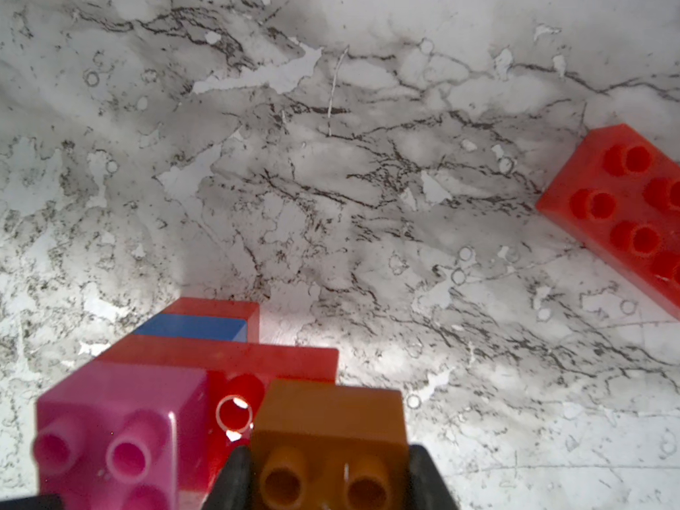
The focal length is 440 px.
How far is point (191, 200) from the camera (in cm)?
16.8
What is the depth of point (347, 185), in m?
0.164
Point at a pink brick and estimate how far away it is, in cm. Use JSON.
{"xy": [123, 420], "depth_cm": 9.4}
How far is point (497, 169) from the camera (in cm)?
15.9
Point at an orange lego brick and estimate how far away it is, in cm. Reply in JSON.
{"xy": [330, 434], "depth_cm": 8.3}
